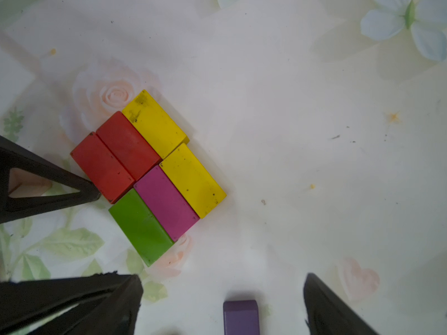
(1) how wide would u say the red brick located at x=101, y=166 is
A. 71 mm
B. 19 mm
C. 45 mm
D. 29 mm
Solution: D. 29 mm
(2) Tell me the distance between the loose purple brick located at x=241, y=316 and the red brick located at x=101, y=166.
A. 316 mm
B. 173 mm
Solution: B. 173 mm
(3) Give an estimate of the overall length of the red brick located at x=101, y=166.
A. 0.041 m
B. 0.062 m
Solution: B. 0.062 m
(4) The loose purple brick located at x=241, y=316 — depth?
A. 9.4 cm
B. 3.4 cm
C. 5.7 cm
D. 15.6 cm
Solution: D. 15.6 cm
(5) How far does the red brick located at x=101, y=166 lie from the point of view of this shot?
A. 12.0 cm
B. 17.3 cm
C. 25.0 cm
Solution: B. 17.3 cm
